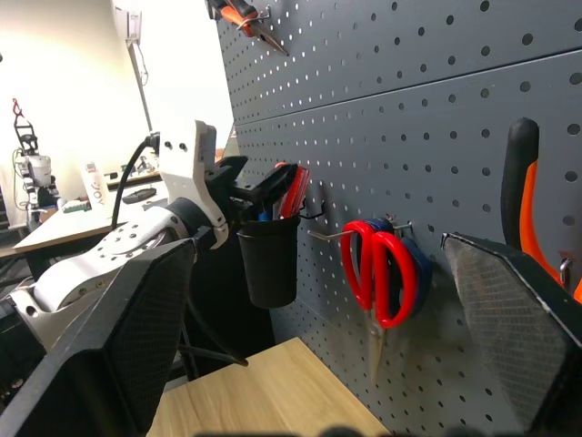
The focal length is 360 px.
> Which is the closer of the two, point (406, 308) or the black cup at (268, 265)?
Point (406, 308).
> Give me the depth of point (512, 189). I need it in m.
About 0.164 m.
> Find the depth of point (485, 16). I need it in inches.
About 7.7 in.
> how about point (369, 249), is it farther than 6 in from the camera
Yep.
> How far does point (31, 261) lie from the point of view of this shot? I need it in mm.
About 1118 mm.
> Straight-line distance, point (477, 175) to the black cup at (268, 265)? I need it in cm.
About 24.7 cm.
